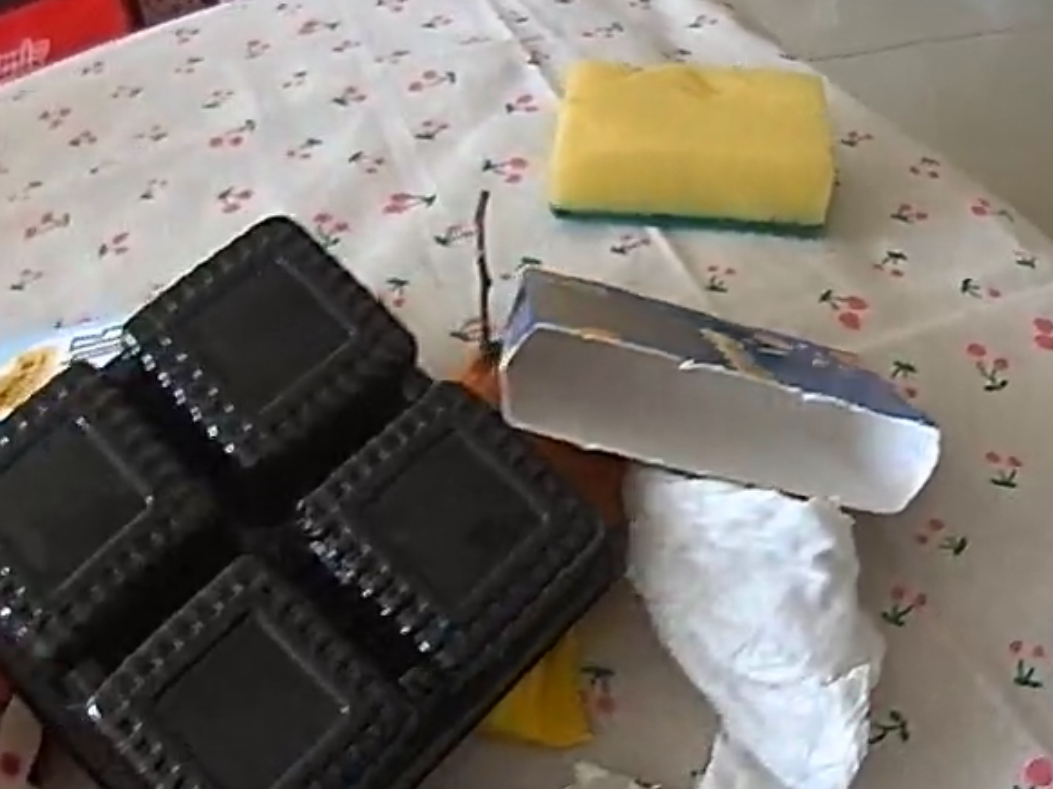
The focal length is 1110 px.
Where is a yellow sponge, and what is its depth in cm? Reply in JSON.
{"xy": [686, 142], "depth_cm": 31.9}
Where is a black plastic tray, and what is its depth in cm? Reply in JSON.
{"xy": [270, 558], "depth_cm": 19.9}
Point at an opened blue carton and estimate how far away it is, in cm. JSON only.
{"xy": [722, 395], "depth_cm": 22.1}
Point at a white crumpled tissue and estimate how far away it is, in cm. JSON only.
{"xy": [777, 630], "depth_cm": 21.7}
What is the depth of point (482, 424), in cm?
21.5
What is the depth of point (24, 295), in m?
0.329
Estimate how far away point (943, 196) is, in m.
0.364
